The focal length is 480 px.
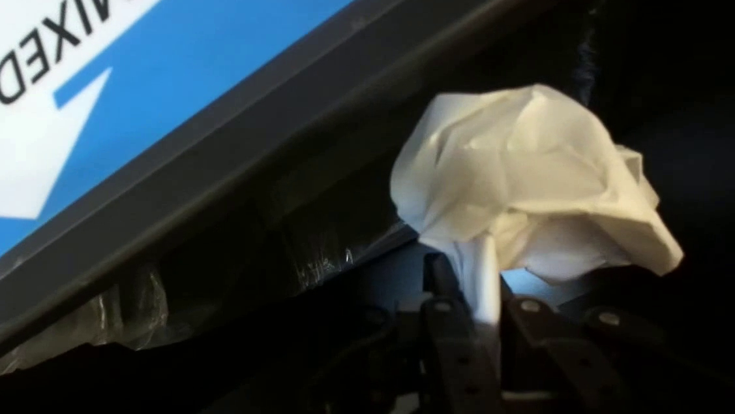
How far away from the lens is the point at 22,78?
170 mm

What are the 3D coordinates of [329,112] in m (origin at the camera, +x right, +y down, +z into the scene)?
(-0.010, -0.025, 0.128)

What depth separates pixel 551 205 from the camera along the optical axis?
0.141m

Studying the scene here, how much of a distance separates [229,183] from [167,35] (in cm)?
5.0

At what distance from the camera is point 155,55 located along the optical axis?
0.148 meters

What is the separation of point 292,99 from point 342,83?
15 mm

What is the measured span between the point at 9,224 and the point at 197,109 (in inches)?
3.43

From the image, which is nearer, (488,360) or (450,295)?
(488,360)

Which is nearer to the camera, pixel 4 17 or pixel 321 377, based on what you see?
pixel 321 377

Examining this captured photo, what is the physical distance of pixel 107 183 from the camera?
0.500ft

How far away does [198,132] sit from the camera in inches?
5.54

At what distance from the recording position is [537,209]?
0.464 ft

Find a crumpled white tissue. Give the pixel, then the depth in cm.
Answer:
(527, 171), 14.3 cm

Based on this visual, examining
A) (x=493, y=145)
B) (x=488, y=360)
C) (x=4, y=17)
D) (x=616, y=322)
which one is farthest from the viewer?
(x=4, y=17)

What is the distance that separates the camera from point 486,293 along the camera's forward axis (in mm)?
136

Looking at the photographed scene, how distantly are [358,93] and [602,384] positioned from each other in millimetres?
86

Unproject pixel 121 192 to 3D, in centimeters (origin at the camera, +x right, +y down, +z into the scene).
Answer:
(-7.7, -0.5, 15.0)

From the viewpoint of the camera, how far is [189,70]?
0.468 feet
